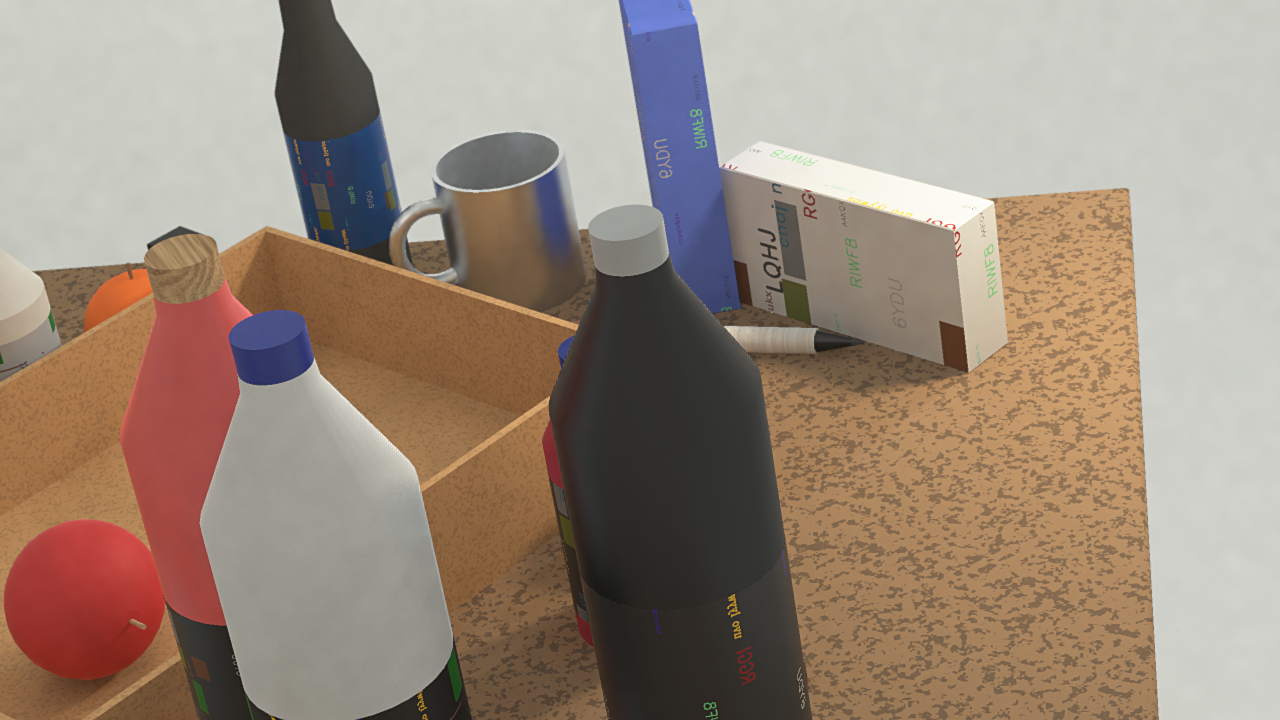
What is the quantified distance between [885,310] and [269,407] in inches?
23.31

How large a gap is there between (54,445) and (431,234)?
1.778 meters

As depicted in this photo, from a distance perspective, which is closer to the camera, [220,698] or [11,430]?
[220,698]

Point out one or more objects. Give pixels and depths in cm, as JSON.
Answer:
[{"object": "bottle", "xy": [673, 496], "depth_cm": 114.4}]

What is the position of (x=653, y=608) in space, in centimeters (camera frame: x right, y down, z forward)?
(0.6, 10.2, 117.4)

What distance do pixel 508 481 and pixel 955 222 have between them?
0.287 m

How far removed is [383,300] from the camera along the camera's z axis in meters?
1.661

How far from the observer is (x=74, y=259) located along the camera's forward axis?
3480 mm

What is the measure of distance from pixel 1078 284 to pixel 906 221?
145 mm

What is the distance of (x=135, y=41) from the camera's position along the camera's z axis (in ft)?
13.296

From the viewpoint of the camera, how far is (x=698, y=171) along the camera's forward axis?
1650mm

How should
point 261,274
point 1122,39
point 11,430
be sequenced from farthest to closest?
point 1122,39 > point 261,274 > point 11,430

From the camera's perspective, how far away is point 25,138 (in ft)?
12.521

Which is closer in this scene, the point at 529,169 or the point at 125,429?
the point at 125,429

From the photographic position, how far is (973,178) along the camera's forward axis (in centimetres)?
331.2

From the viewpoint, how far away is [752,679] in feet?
3.929

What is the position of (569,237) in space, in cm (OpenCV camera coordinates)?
(-4.2, -7.4, 172.8)

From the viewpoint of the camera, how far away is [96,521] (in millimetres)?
1446
